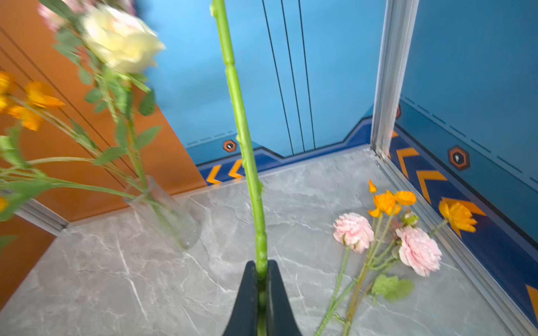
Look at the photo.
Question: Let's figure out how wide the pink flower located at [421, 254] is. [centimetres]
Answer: 6 cm

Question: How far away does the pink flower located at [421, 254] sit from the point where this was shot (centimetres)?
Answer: 31 cm

